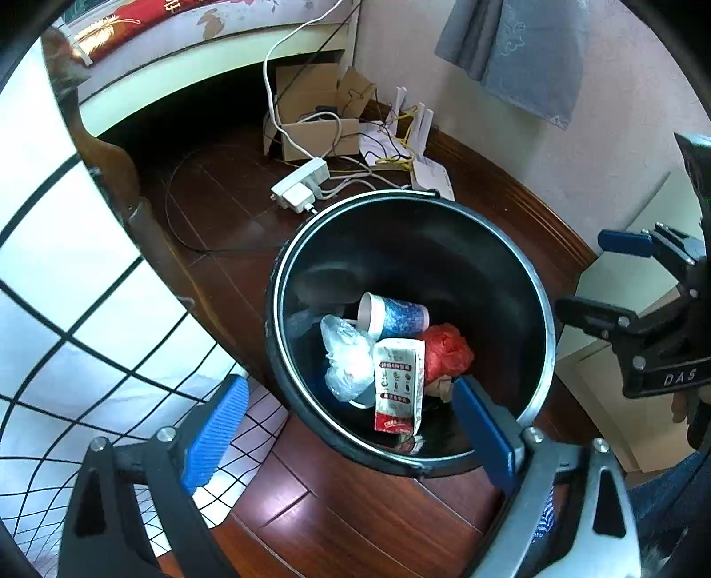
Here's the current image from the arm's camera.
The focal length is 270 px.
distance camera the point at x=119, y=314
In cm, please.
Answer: It's 6.6 cm away.
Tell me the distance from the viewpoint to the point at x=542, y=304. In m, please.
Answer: Around 0.197 m.
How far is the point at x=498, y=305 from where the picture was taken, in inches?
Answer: It's roughly 10.2 in from the lens.
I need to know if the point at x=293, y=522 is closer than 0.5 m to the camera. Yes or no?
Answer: yes
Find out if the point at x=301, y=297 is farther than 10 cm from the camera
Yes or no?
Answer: yes
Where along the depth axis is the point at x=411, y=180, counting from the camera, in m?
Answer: 0.563 m or so.
